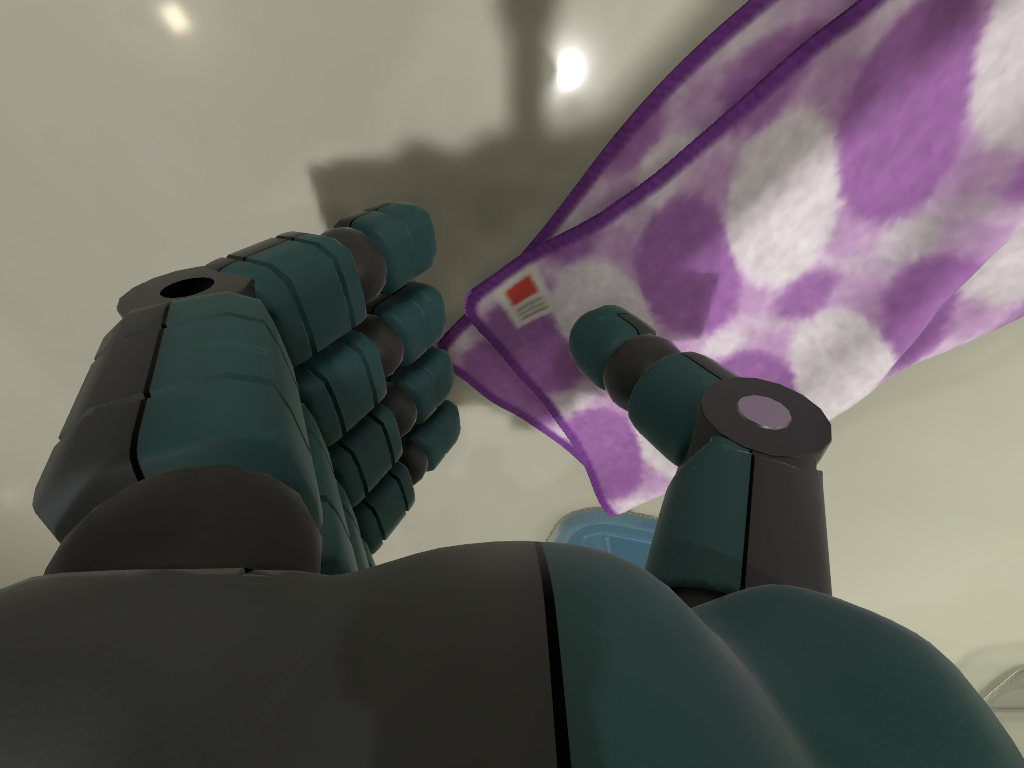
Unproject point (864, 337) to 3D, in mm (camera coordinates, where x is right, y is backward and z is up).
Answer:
(151, -184, 20)

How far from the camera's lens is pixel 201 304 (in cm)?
7.9

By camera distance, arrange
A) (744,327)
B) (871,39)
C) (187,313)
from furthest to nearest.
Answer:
(744,327), (871,39), (187,313)

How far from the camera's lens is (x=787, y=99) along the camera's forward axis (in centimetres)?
14.3

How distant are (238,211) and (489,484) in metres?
0.205

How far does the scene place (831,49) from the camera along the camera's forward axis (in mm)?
133

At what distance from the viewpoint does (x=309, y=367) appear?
11.5cm

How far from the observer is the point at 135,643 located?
3.2 centimetres

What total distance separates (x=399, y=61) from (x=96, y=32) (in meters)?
0.107

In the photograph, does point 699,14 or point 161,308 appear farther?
point 699,14

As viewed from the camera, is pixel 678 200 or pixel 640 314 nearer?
pixel 678 200

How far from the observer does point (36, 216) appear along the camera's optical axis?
19.4 cm

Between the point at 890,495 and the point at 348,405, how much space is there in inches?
12.87

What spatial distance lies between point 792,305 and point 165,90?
266mm

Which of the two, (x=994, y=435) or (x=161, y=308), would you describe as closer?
(x=161, y=308)

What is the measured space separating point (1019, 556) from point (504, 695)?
460mm

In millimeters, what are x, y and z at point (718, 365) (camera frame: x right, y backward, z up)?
(64, -133, 6)

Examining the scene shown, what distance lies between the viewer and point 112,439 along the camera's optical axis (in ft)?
0.169

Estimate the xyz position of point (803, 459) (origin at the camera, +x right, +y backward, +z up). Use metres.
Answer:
(0.069, -0.101, -0.018)

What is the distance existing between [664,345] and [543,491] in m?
0.174

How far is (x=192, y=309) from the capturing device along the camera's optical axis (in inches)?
3.04

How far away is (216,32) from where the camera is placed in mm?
148

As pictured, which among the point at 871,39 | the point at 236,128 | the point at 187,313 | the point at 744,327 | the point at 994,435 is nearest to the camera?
the point at 187,313
